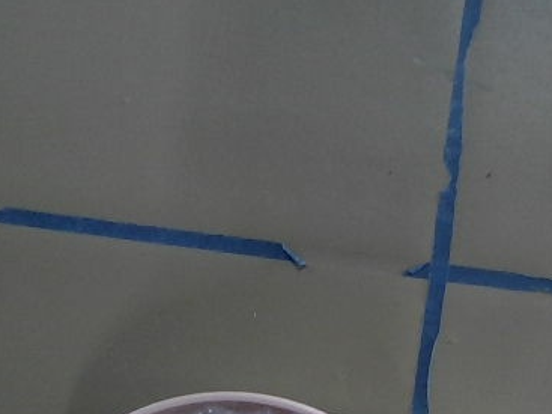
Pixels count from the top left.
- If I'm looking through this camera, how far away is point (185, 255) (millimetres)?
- 406 millimetres
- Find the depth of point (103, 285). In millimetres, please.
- 413 millimetres
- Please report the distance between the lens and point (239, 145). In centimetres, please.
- 40.8 centimetres
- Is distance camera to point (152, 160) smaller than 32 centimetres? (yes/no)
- no
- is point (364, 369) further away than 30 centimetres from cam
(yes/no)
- yes
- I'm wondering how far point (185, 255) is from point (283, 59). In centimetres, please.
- 12.6 centimetres
